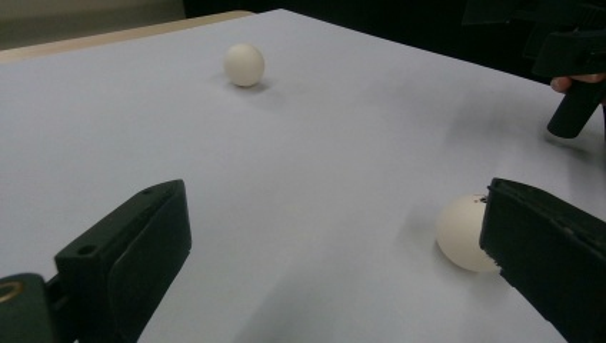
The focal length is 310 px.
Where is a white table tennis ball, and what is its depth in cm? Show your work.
Position in the image: (462, 216)
Endpoints: (457, 200), (471, 271)
Apparent span = √((471 − 457)² + (271 − 200)²) = 72 px
Physical span ≈ 3.5 cm
Depth = focal length × physical span ÷ apparent span = 310 × 3.5 ÷ 72 = 15.1 cm
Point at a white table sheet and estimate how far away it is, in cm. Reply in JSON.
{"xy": [322, 159], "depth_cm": 23.4}
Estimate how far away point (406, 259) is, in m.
0.173
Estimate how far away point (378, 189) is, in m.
0.214
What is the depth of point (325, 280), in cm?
15.7
